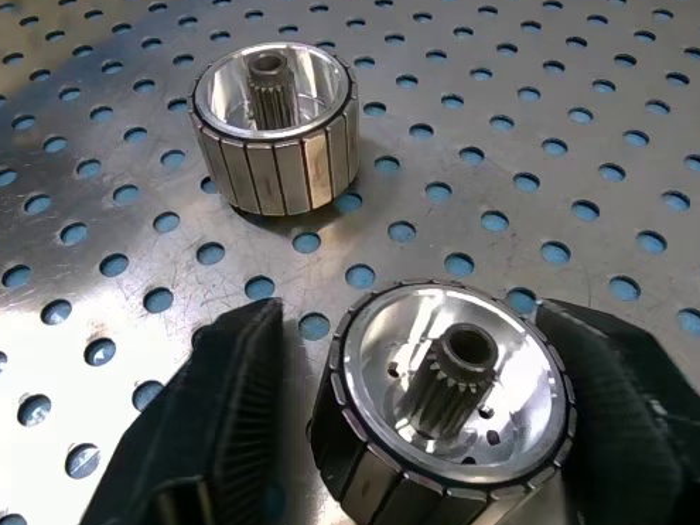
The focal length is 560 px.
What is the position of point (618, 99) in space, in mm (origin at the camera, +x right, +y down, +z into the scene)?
(72, -44, 149)

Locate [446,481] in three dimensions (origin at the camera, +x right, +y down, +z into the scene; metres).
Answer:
(0.012, 0.028, 0.071)

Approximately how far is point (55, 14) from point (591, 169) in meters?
0.176

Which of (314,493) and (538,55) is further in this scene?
(538,55)

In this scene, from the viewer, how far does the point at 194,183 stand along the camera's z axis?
134 millimetres

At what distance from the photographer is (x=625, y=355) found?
79 millimetres

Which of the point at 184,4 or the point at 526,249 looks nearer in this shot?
the point at 526,249

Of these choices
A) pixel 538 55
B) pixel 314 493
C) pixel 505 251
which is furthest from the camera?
pixel 538 55

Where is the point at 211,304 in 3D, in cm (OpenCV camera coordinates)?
(-2.9, 0.9, 11.3)

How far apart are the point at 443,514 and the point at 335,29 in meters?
0.147

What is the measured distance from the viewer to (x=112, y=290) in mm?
116

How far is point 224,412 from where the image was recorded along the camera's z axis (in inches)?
2.88

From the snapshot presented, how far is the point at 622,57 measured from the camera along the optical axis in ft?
0.534

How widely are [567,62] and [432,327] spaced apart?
11.0cm

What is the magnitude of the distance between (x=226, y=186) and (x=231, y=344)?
45 mm

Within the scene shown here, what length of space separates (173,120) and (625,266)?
117mm

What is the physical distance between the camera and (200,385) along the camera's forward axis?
0.077 meters

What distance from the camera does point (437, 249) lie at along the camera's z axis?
120 millimetres

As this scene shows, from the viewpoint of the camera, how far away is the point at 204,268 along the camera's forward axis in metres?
0.119

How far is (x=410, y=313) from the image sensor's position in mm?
88

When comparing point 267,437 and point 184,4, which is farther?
point 184,4

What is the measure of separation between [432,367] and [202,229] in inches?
2.82

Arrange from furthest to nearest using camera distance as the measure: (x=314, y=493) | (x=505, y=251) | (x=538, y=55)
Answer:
(x=538, y=55), (x=505, y=251), (x=314, y=493)
